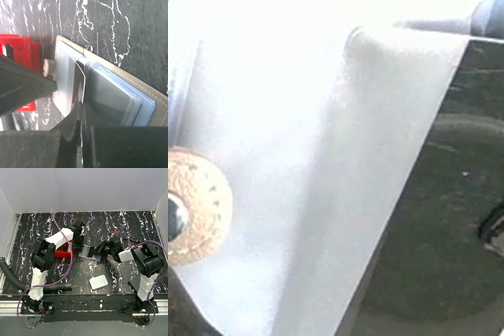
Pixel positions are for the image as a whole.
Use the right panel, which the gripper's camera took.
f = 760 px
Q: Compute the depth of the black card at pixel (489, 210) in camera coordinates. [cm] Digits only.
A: 16.6
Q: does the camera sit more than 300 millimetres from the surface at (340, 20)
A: no
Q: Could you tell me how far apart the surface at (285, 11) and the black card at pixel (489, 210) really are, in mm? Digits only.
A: 63
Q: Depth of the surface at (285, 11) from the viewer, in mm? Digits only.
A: 130
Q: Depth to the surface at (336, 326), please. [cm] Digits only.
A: 17.5
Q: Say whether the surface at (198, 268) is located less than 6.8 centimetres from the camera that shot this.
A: no
